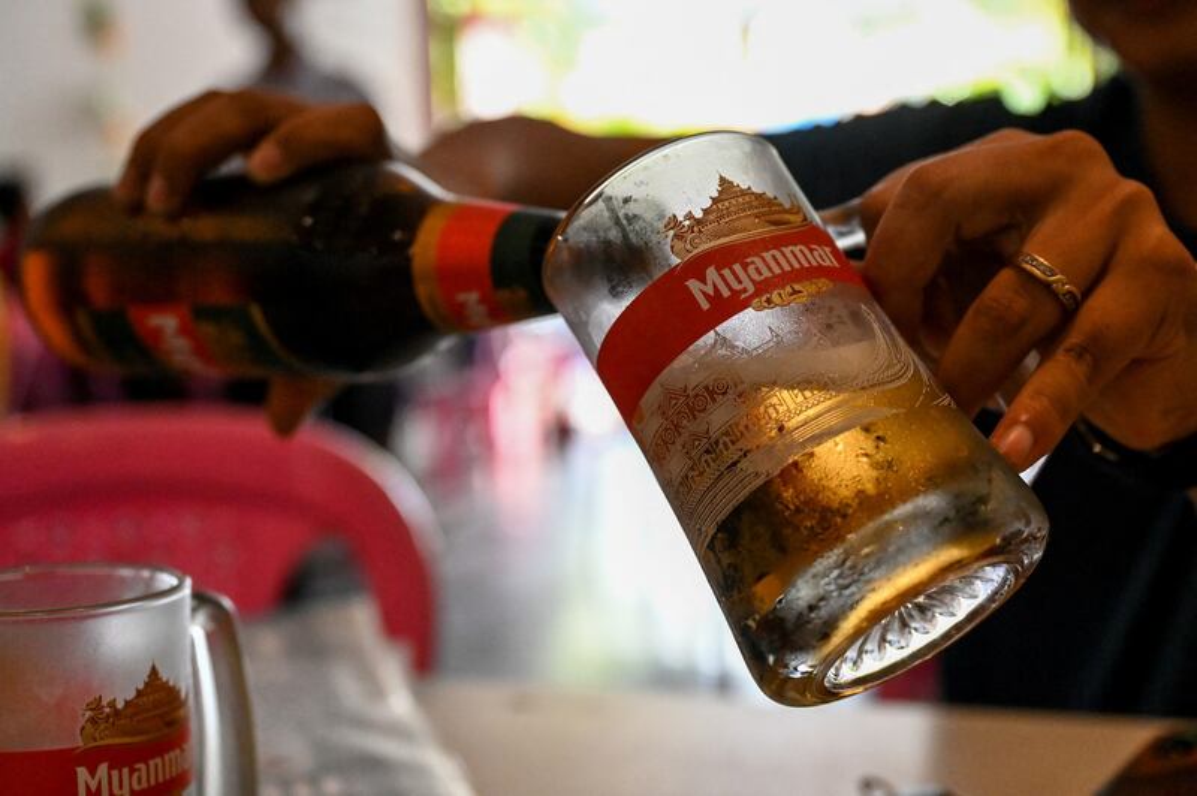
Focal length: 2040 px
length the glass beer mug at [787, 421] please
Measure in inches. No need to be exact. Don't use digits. six inches
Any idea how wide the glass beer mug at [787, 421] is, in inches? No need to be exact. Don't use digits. three inches
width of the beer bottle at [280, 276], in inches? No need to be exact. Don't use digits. three inches
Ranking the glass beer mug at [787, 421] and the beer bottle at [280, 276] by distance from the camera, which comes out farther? the beer bottle
